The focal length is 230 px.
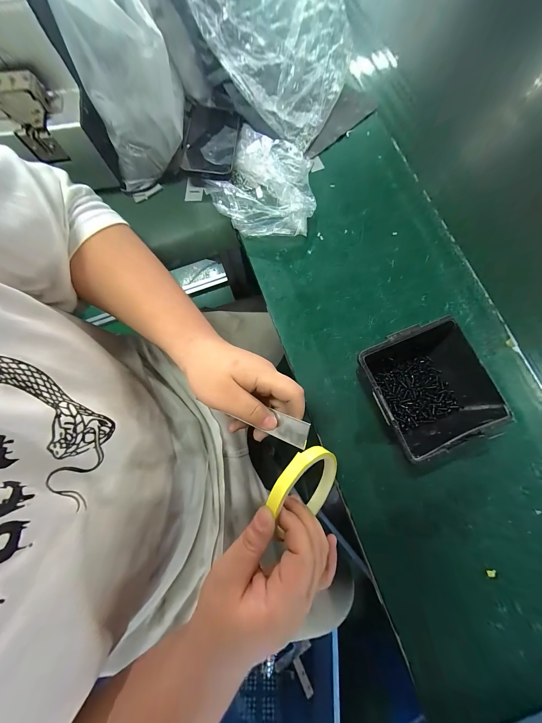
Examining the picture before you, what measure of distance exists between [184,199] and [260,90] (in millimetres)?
208

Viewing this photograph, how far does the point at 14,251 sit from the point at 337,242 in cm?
34.5

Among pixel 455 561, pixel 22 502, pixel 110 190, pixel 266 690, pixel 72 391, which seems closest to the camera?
pixel 22 502

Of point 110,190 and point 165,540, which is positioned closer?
point 165,540

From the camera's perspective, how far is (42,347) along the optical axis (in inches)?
7.06

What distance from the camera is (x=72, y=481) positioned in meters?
0.18

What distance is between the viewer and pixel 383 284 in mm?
318

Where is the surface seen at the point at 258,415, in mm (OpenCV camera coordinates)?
(-11, 49, 207)

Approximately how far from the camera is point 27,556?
0.469 ft

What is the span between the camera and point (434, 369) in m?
0.28

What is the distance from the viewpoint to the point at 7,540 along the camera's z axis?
0.14 m

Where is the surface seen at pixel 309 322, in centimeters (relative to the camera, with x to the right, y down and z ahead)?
(5.2, -5.3, 30.6)

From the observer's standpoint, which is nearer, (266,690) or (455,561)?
(455,561)

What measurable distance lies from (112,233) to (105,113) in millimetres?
180

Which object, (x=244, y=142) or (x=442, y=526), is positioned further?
(x=244, y=142)

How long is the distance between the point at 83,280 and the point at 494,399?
0.47 meters

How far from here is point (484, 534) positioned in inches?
10.16

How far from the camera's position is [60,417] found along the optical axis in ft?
0.55

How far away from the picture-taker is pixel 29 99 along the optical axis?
9.97 inches

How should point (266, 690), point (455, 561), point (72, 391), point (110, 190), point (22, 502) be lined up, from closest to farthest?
point (22, 502) → point (72, 391) → point (455, 561) → point (110, 190) → point (266, 690)

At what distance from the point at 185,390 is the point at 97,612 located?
239 millimetres

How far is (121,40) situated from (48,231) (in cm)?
23.2

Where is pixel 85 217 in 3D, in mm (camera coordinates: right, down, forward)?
(-185, -143, 228)
